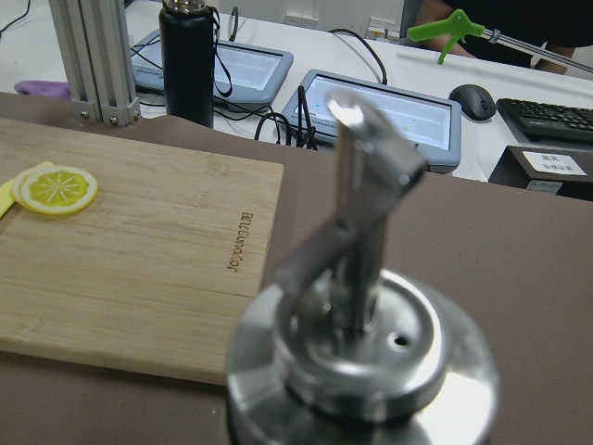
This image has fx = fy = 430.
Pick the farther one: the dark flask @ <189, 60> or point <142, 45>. Point <142, 45>.
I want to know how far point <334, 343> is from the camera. 16.6 cm.
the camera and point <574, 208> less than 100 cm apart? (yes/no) Yes.
